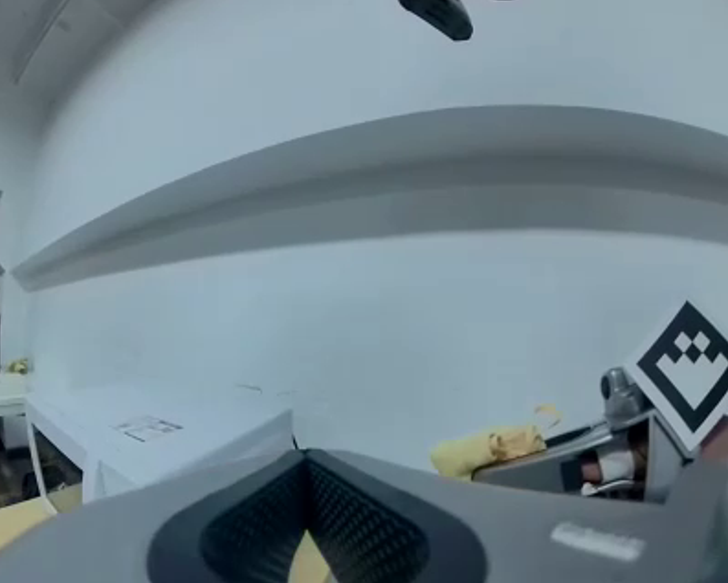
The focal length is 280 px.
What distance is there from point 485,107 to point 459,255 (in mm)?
271

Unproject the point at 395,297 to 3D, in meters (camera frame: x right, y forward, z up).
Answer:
(0.064, 0.573, -0.013)

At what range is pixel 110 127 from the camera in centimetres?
75.0

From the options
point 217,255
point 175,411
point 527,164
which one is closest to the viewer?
point 175,411

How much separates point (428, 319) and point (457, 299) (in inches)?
2.71

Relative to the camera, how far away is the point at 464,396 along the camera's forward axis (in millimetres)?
515

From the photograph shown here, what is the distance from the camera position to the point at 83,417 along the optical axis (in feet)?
0.809

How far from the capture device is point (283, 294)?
0.627 meters

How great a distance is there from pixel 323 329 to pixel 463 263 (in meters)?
0.316

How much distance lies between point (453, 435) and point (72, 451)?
628 mm

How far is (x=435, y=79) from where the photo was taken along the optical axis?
1.476ft

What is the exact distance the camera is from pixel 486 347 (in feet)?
1.711

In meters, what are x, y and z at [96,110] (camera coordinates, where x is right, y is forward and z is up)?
(-1.247, 0.851, 0.966)

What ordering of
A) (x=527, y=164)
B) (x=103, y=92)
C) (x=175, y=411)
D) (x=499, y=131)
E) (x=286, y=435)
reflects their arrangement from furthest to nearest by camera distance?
(x=103, y=92) > (x=527, y=164) > (x=499, y=131) > (x=286, y=435) > (x=175, y=411)

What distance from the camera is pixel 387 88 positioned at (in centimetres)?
46.6

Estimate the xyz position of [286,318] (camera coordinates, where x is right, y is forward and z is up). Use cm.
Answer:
(-17.5, 61.6, -6.0)

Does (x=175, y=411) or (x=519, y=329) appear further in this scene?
(x=519, y=329)

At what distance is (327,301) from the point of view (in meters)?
0.602

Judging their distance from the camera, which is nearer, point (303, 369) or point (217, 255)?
point (303, 369)

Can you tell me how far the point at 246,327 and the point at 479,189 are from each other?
0.612m

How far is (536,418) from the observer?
48.0 centimetres

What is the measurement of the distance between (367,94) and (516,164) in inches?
13.16

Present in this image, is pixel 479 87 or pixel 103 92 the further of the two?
pixel 103 92
